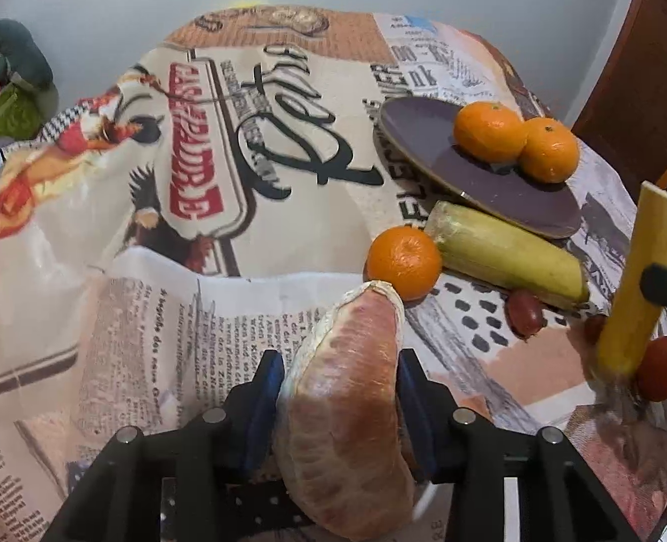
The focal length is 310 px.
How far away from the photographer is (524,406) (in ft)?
0.394

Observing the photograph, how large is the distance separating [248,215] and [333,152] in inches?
3.19

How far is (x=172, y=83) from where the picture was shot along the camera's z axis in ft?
0.808

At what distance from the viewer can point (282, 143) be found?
0.683ft

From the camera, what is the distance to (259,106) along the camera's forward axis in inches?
9.13

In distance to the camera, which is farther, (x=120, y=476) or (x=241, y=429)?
(x=241, y=429)

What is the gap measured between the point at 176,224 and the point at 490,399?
0.186 m

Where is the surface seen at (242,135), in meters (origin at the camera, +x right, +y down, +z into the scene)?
(-0.069, -0.102, 0.209)

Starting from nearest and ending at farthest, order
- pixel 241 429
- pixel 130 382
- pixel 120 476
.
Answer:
1. pixel 120 476
2. pixel 241 429
3. pixel 130 382

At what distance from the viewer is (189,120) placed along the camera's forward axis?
0.718ft

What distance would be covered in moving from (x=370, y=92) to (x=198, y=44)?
0.241 m

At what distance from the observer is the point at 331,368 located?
0.333 ft

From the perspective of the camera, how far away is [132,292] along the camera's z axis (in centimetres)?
11.7

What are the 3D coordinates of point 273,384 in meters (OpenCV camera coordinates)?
(-0.021, 0.038, 0.097)

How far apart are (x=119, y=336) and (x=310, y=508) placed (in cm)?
11.1

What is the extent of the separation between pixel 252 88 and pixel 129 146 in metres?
0.140

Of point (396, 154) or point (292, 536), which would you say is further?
point (396, 154)

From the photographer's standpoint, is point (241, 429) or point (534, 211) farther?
point (534, 211)

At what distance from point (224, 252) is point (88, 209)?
0.338 ft

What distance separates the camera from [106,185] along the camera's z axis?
157 mm

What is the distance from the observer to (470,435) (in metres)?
0.064

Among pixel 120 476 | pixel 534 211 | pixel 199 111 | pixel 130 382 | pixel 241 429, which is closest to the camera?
pixel 120 476

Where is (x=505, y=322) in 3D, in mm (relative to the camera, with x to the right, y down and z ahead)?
(95, 28, 149)
